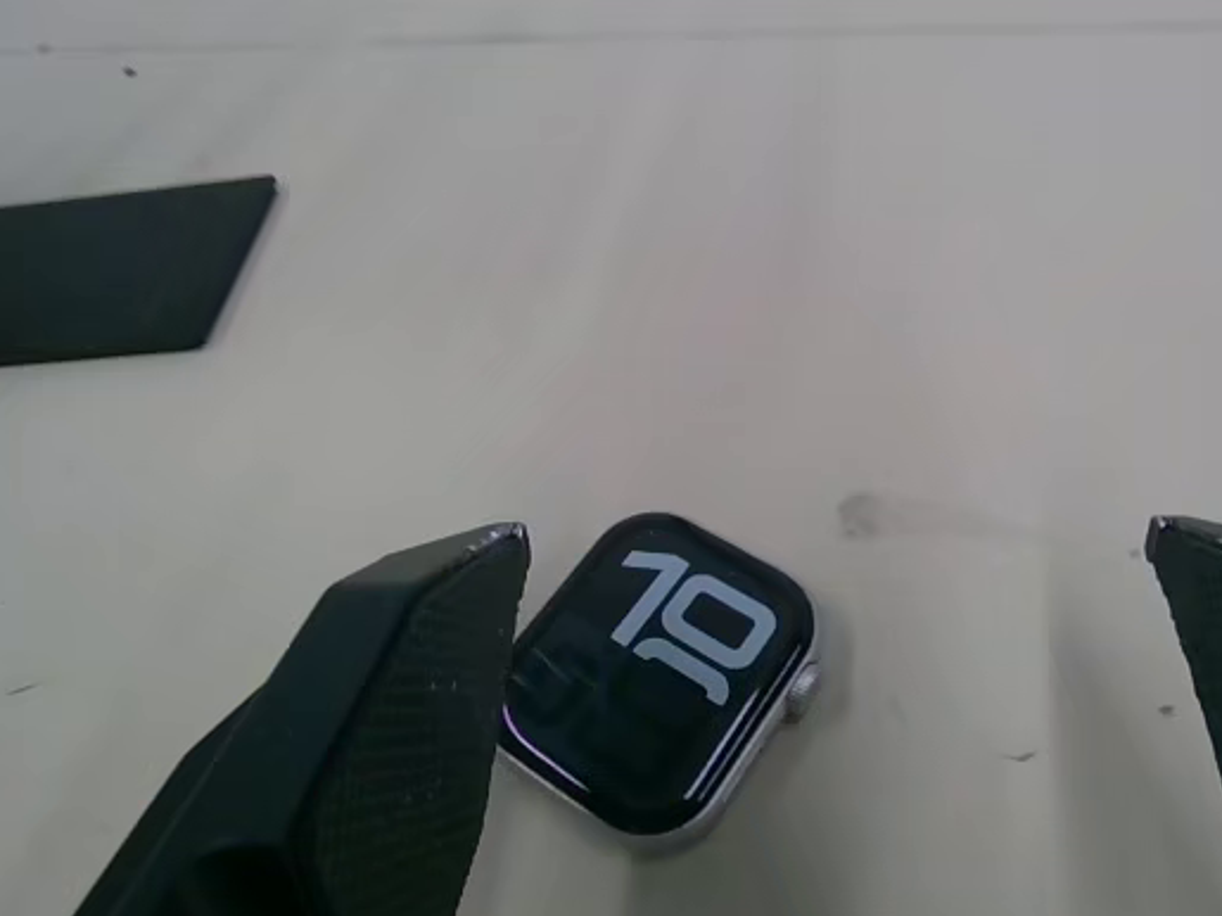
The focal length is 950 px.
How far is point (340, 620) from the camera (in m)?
0.07
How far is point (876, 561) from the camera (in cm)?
13.6
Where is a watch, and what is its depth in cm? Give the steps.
Position in the image: (667, 658)
Opposite edges: (563, 797), (755, 558)
Span in the image = sqrt((755 - 563)^2 + (797 - 558)^2) = 307 px
Real span: about 3.9 cm
Depth = focal length * real span / span in the image = 950 * 3.9 / 307 = 12.1 cm
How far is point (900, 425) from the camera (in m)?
0.15
